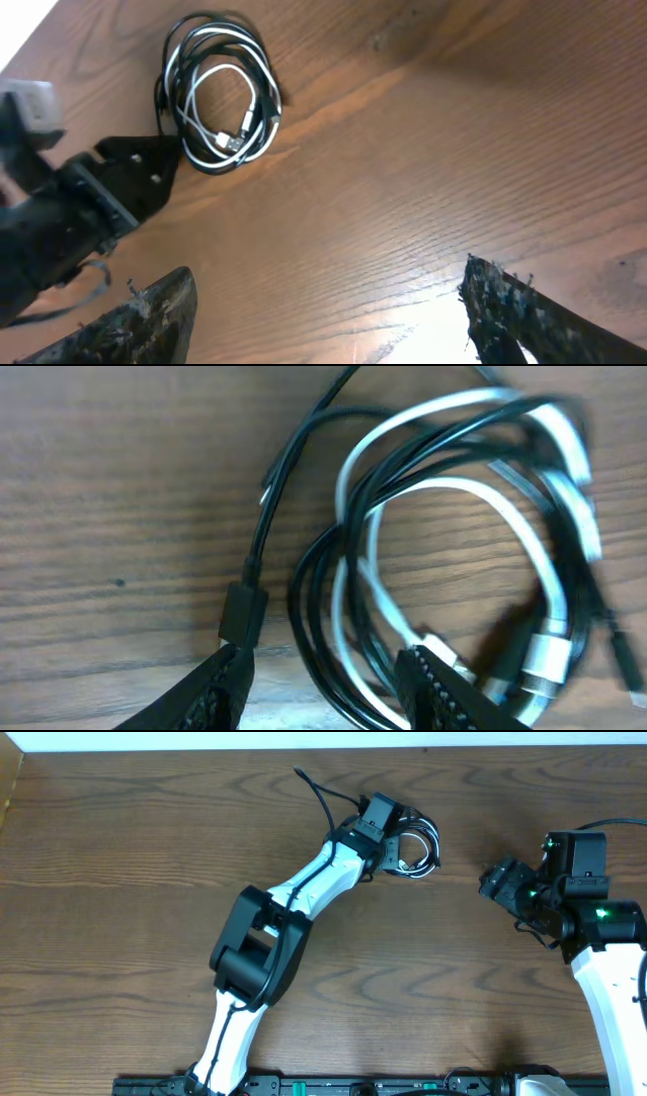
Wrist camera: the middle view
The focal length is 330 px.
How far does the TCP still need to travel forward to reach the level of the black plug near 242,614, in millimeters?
23 millimeters
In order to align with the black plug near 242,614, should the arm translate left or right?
Left
